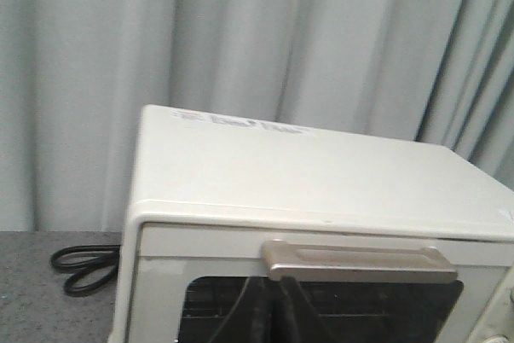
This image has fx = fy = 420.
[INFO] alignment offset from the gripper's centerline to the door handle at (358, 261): right 5.7 cm, down 6.6 cm
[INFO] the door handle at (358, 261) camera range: 26.8 cm
